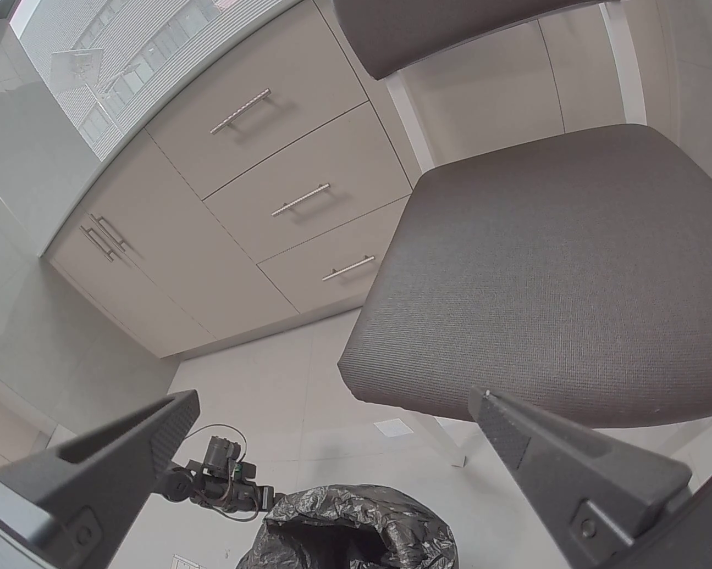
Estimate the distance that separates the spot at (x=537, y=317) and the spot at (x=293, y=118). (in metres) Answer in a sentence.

The estimated distance from the spot at (x=293, y=118) to the spot at (x=537, y=317) is 0.523 metres.

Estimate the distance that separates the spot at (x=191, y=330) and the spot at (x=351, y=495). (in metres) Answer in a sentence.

The estimated distance from the spot at (x=351, y=495) to the spot at (x=191, y=330) is 0.870 metres.

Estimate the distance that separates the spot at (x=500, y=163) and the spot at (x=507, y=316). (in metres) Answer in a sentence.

The estimated distance from the spot at (x=507, y=316) to the spot at (x=500, y=163) is 0.249 metres.

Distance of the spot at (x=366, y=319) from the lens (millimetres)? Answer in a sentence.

From the lens, the spot at (x=366, y=319) is about 268 millimetres away.

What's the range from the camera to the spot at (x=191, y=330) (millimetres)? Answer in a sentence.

The depth of the spot at (x=191, y=330) is 954 millimetres.

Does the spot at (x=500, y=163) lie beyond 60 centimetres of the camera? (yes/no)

No

